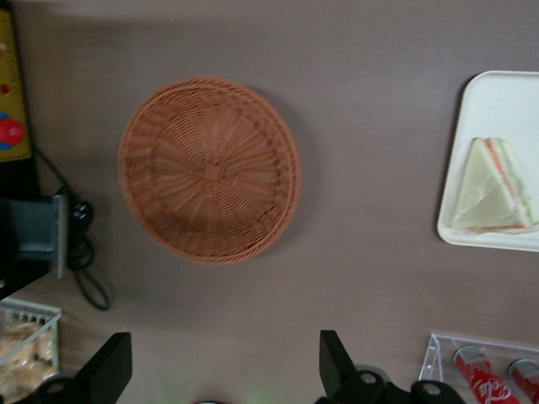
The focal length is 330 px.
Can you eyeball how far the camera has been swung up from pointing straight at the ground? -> 16°.
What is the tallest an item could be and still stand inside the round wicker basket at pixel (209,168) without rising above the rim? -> 1.6 in.
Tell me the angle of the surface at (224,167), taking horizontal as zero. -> 2°.
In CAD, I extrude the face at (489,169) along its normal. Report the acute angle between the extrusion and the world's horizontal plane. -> 87°.
